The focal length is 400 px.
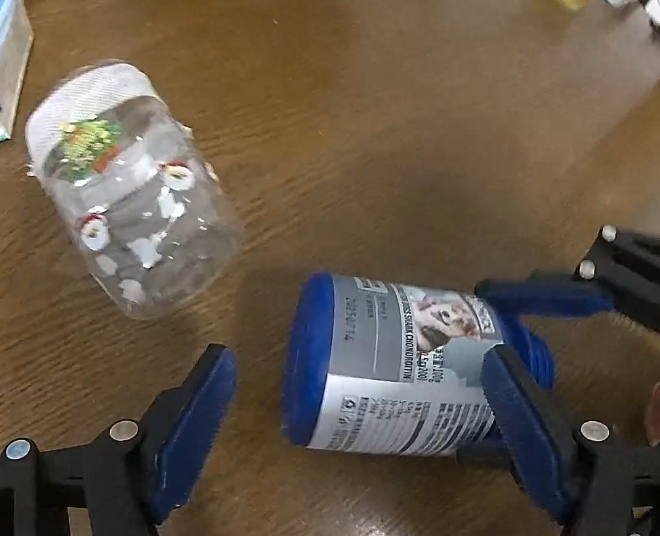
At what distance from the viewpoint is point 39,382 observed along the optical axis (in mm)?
144

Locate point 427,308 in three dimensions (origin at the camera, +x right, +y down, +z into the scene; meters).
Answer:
(0.033, 0.014, 0.135)

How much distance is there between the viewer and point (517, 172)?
0.24m

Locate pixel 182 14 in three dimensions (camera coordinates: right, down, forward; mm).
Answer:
(-108, -176, 232)

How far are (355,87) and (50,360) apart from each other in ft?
0.75

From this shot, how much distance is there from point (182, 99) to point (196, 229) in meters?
0.11

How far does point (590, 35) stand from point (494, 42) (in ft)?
0.69

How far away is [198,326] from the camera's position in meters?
0.17

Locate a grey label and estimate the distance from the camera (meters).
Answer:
[394,371], 0.121 meters

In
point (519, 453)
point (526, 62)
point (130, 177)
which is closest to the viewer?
point (519, 453)

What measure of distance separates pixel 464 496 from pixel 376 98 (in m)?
0.23

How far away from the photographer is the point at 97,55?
0.21 meters

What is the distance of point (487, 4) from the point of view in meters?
0.32

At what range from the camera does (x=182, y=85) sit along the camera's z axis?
0.21m

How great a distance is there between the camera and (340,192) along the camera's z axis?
0.677ft

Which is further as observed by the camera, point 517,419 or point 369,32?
point 369,32

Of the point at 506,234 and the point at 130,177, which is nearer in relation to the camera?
the point at 130,177

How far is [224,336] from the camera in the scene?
6.73 inches

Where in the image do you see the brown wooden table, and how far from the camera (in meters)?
(394,88), 0.241 meters
